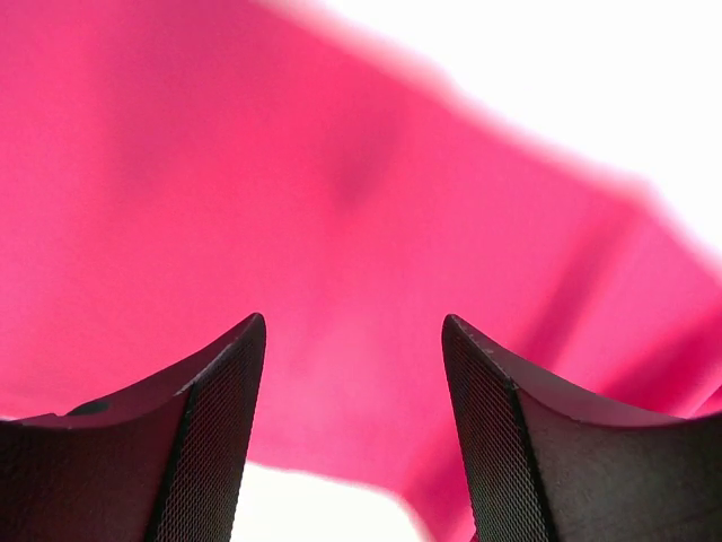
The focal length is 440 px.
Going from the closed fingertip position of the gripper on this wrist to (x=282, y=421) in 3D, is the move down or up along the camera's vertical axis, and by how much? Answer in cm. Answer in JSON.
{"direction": "down", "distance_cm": 6.1}

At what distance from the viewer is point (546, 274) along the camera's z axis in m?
0.24

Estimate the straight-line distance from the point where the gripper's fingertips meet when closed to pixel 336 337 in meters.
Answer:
0.08

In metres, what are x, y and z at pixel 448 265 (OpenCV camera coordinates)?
(0.044, -0.004, 0.228)

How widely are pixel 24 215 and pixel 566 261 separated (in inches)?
10.15

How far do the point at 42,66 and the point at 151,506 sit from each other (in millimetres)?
170

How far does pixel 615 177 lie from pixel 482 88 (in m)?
0.10

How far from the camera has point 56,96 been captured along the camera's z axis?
16.6cm

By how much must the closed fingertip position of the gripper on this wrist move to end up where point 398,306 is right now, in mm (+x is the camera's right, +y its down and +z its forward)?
(22, -1, 80)

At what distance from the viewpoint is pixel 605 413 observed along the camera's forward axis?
0.07 meters

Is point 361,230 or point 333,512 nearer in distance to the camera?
point 361,230

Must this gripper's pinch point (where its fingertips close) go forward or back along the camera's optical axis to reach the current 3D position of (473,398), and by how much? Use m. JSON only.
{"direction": "back", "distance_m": 0.035}

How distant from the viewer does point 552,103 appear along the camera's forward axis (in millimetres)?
220

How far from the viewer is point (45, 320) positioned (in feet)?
0.63

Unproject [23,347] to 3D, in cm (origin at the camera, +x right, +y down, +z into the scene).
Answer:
(-15.1, 3.3, 19.5)

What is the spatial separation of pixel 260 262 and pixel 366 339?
2.69 inches

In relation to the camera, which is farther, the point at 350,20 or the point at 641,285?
the point at 641,285

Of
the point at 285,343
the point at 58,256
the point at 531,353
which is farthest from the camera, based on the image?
the point at 531,353

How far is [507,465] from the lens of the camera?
0.09m

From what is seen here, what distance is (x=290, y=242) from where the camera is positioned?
0.674 feet

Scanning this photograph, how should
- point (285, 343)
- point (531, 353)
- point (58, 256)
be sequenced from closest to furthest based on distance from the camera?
point (58, 256), point (285, 343), point (531, 353)

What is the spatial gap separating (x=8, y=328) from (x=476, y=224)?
0.22 meters

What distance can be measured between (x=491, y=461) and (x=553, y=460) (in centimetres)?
3.4

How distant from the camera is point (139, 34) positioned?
0.17m

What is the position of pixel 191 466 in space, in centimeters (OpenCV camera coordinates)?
(-3.3, 3.7, 8.5)

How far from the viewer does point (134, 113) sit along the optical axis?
17.4 centimetres
